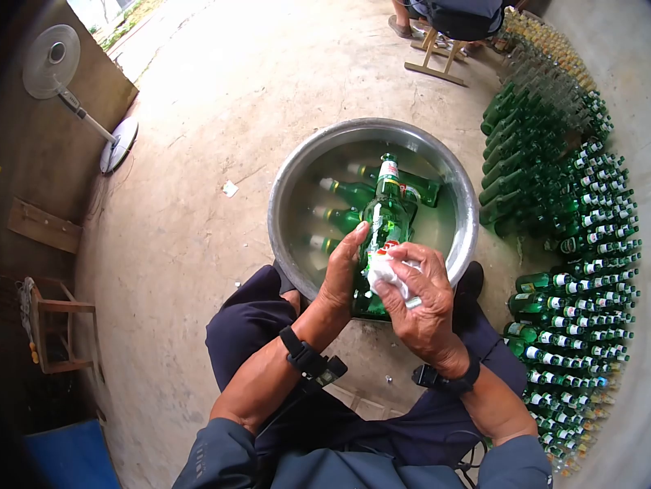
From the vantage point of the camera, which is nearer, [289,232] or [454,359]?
[454,359]

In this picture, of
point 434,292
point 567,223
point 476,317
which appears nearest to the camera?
point 434,292

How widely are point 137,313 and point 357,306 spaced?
1082 mm

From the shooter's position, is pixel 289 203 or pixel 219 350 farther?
pixel 289 203

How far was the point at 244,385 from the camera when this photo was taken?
281mm

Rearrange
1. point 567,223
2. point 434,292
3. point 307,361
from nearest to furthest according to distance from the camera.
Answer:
point 434,292 → point 307,361 → point 567,223

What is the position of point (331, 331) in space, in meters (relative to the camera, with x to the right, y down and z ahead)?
(0.007, 0.118, 0.325)

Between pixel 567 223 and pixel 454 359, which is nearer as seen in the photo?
pixel 454 359

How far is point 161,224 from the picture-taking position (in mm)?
912

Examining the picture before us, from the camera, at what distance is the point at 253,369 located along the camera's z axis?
0.968ft

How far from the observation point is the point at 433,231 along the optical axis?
1.885 feet

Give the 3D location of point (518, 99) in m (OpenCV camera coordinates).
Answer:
(0.748, -0.591, 0.649)

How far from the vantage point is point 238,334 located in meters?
0.331

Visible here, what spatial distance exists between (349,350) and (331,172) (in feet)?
1.779

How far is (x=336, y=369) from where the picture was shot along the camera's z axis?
12.74 inches

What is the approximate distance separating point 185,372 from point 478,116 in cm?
166.4

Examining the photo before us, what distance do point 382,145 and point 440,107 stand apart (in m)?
0.545

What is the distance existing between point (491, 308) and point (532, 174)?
0.494m

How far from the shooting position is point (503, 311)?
2.310 feet

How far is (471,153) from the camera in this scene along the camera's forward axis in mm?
833

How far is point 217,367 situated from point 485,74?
164.1cm

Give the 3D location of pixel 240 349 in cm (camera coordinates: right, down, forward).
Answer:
(-12.9, 15.2, 33.0)

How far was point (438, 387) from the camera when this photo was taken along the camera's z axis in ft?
0.917
